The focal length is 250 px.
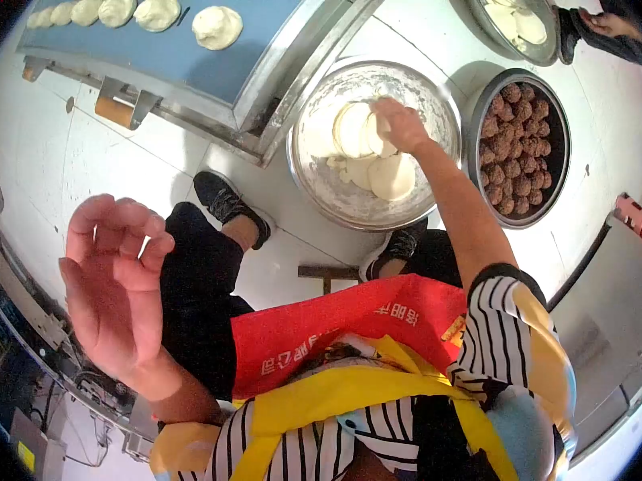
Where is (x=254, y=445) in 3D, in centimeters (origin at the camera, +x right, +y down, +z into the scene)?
(-6.4, 19.4, 16.4)

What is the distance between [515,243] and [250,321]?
2.928ft

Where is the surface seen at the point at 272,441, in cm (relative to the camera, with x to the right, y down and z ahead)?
(-4.6, 18.8, 16.9)

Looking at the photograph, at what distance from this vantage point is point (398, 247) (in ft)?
1.958

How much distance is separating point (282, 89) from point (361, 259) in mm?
491

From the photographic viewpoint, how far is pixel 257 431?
7.08 inches

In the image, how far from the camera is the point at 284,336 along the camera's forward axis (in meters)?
0.356

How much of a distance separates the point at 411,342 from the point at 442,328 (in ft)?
0.238

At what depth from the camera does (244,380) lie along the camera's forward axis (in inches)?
11.53

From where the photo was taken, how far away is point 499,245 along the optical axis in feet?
0.810

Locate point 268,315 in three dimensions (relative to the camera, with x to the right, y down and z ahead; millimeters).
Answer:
(-78, 112, 350)

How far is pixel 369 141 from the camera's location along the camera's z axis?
49.9 cm

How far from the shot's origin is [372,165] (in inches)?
22.28

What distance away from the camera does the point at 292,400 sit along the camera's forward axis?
0.222 m

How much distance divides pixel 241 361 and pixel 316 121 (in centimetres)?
48.2

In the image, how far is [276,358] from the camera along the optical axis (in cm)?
34.6
